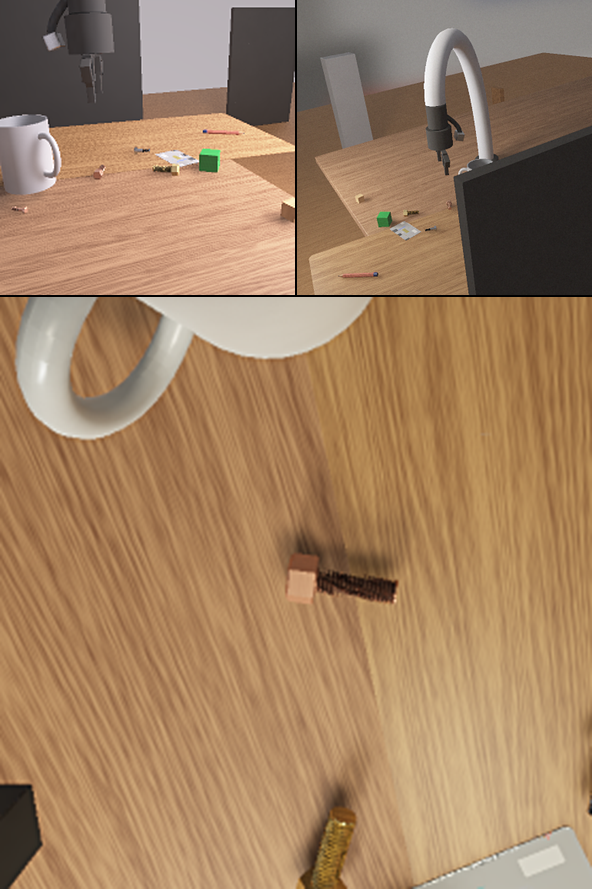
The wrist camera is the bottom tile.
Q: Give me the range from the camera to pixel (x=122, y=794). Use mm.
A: It's about 258 mm away.
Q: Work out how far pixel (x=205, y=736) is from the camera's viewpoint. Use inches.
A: Roughly 9.7 in from the viewpoint.
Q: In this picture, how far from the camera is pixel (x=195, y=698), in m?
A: Close to 0.244 m.
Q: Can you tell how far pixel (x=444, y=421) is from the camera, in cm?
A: 20.7 cm from the camera.
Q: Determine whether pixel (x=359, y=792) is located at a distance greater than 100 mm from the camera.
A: yes
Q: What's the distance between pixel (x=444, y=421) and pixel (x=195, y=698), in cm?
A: They're about 14.2 cm apart.
